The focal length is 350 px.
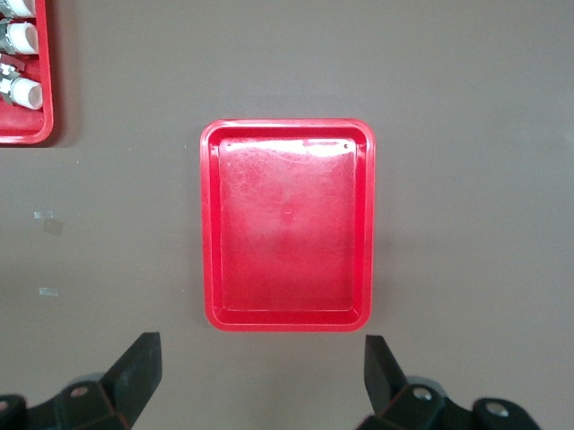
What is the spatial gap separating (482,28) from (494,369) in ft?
1.828

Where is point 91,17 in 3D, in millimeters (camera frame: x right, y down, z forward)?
(-307, -309, 533)

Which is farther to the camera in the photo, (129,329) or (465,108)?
(129,329)

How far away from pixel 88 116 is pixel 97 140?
4.0 centimetres

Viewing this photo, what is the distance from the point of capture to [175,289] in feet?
1.905

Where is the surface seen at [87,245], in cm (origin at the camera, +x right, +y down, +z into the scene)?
(-33.6, 4.8, 57.4)

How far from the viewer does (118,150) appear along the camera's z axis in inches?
21.88

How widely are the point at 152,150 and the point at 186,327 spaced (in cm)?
29.9

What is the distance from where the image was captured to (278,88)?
1.776ft

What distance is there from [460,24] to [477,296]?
0.434 meters

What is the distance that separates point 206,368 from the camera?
0.596 meters

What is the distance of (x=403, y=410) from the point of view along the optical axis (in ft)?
0.320

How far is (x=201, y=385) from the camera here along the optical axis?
59.9 centimetres

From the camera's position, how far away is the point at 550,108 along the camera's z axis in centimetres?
53.8

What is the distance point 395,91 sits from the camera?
0.539m

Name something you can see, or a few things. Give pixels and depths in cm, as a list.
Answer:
- red tray [209, 233]: 53.8 cm
